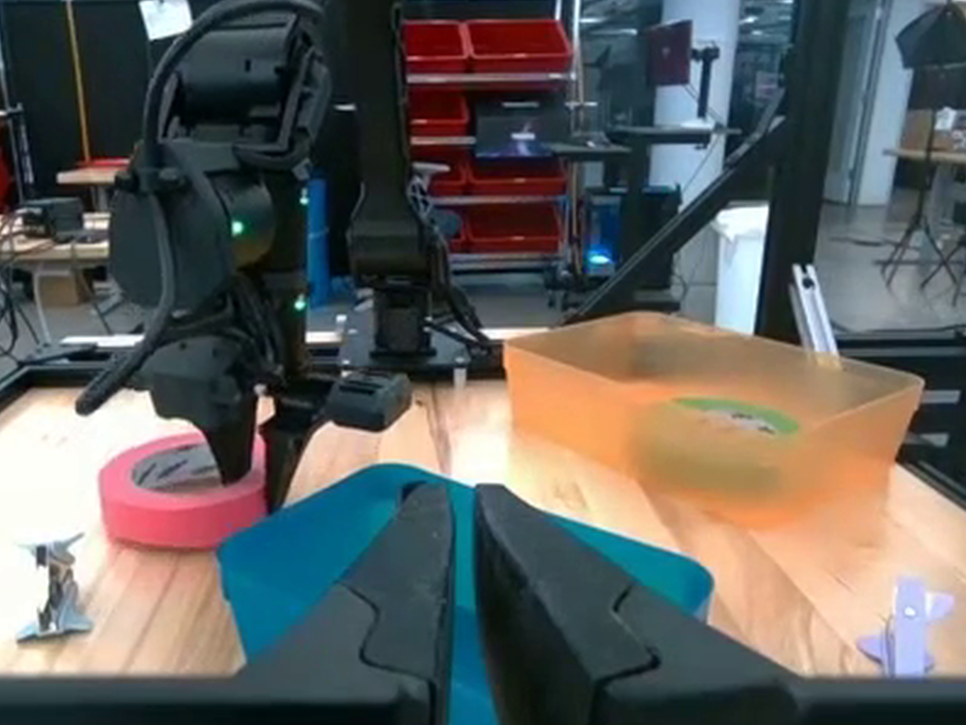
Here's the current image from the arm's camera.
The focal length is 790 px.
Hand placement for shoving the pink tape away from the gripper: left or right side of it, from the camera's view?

Right.

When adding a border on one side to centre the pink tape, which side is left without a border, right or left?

Right.

